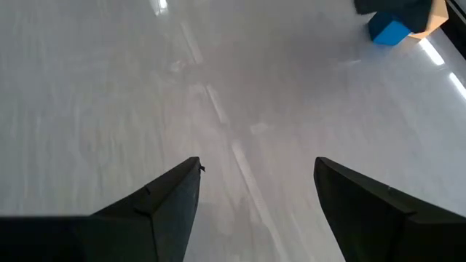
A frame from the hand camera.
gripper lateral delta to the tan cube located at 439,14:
20.7 centimeters to the right
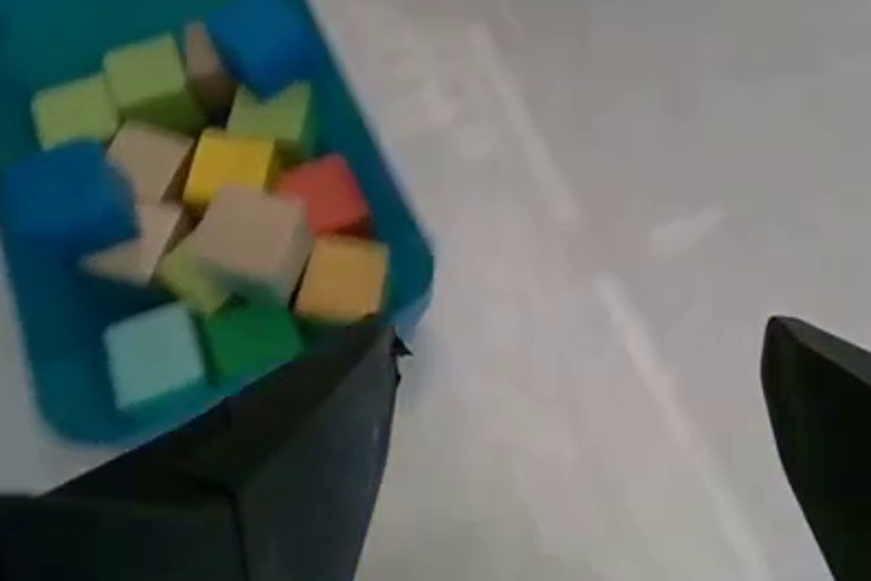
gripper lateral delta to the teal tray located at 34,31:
20.7 centimeters to the left
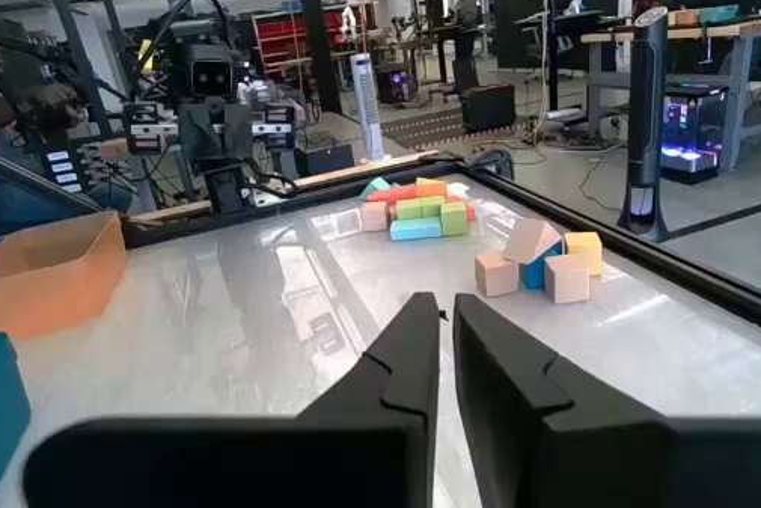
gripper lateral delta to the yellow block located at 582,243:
16.4 centimeters to the right
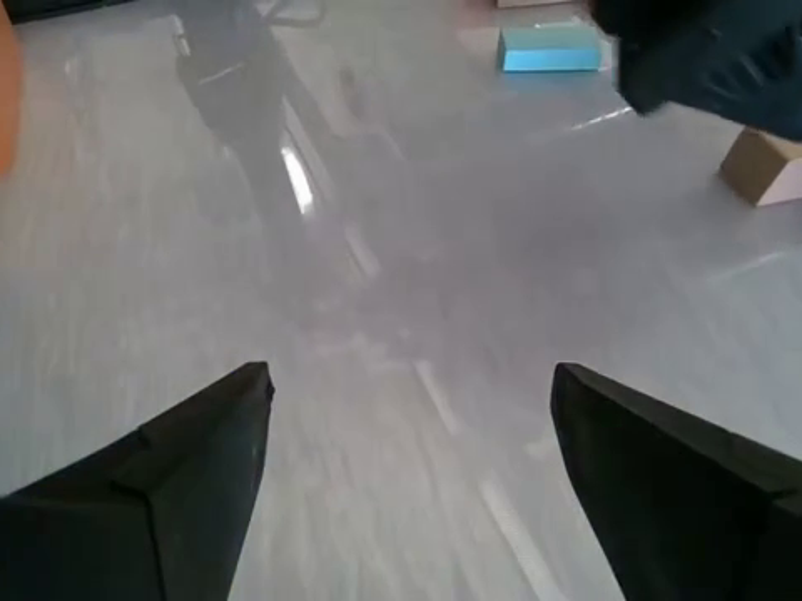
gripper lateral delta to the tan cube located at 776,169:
19.1 centimeters to the right
